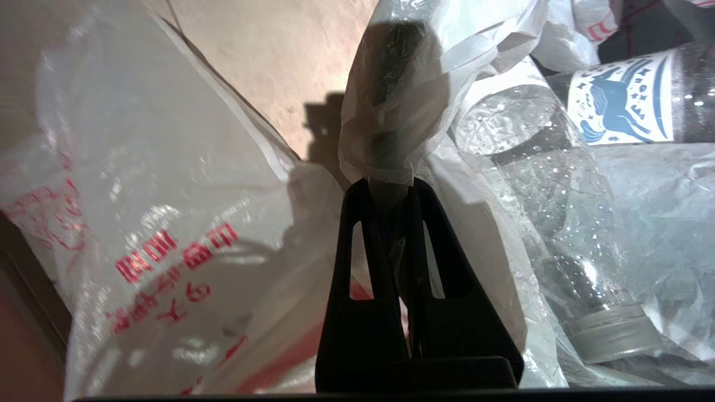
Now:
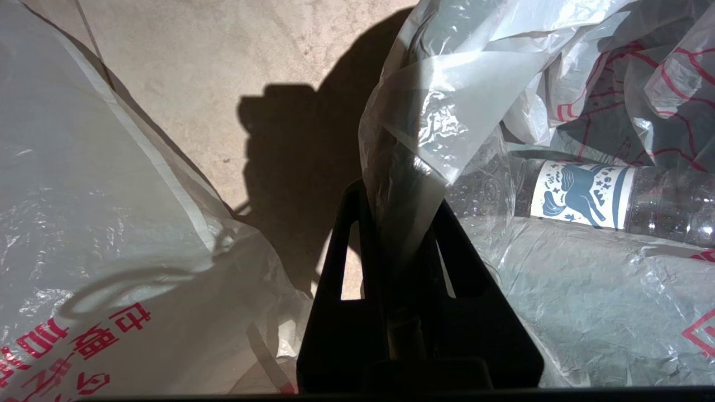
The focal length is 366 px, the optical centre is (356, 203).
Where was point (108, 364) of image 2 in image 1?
[208, 277]
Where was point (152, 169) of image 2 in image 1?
[230, 112]
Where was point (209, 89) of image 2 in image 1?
[271, 46]
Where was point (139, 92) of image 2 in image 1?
[214, 57]
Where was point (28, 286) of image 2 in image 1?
[146, 204]
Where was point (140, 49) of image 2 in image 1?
[212, 18]
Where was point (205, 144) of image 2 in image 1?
[271, 97]
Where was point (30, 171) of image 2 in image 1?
[140, 116]
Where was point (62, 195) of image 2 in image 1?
[164, 134]
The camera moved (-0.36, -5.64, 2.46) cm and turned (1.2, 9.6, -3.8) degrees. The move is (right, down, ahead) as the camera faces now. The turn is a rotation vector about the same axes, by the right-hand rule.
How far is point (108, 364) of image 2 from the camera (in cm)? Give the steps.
Same point in image 1: (208, 277)
Lens distortion: small
With the camera's turn undone = (208, 277) rotated by (-1.2, -9.6, 3.8) degrees = (124, 279)
Disparity in y = 279 - 364 = -85 px
Pixels from centre = 279 - 203 = 76 px
Depth = (focal length · move down - pixels from centre · move ahead) / disparity = (366 · (-5.64) - 76 · 2.46) / (-85) = (-2064.24 - 186.96) / (-85) = -2251.2 / (-85) = 26.5 cm
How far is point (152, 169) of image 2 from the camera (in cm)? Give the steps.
Same point in image 1: (230, 112)
Lens distortion: small
With the camera's turn undone = (230, 112) rotated by (-1.2, -9.6, 3.8) degrees = (164, 103)
Disparity in y = 103 - 169 = -66 px
Pixels from centre = 103 - 203 = -100 px
Depth = (focal length · move down - pixels from centre · move ahead) / disparity = (366 · (-5.64) - (-100) · 2.46) / (-66) = (-2064.24 - (-246)) / (-66) = -1818.24 / (-66) = 27.5 cm
